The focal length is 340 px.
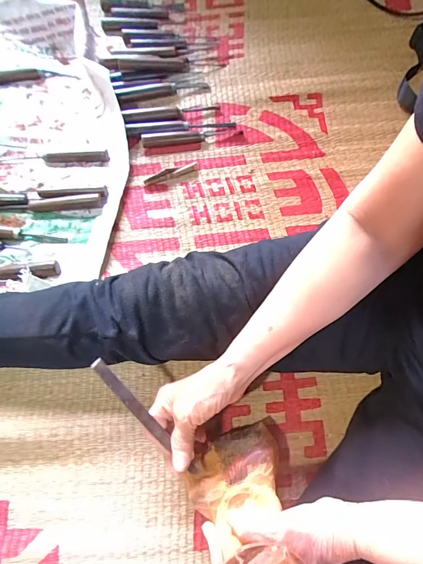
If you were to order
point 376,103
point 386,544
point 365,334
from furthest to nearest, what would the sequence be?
point 376,103, point 365,334, point 386,544

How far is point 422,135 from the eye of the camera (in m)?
0.226

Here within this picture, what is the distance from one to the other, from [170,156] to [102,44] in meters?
0.260

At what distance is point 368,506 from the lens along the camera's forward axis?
0.316 m

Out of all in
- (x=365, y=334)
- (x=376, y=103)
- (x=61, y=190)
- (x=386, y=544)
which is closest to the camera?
(x=386, y=544)

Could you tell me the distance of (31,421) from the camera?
1.397 feet

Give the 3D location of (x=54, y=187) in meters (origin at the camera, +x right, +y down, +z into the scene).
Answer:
(-0.250, -0.150, 0.537)

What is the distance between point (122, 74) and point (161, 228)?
28.9 cm

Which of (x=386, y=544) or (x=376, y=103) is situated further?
(x=376, y=103)

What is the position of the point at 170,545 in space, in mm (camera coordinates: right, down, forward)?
(-48, 308, 395)

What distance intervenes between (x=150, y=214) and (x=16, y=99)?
31.9 cm

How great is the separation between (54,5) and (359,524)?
83.1 cm

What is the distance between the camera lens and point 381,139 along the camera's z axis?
22.21 inches

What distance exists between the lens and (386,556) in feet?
0.915

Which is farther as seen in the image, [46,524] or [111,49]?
[111,49]

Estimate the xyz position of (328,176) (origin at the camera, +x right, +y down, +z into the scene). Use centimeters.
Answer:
(18.9, -17.0, 54.9)

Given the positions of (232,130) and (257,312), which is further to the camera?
(232,130)

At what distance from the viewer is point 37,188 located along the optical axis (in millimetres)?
528

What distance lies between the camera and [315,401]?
1.451ft

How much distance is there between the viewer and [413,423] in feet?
1.200

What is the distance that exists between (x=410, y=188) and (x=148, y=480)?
0.424 m

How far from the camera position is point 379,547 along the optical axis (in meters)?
0.282

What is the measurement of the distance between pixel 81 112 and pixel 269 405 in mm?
555
